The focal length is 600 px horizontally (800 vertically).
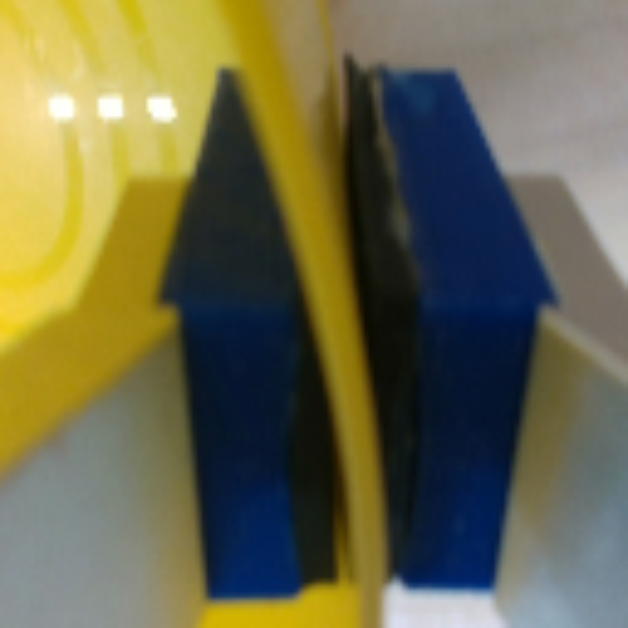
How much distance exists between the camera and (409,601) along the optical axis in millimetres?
183

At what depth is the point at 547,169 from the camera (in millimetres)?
136
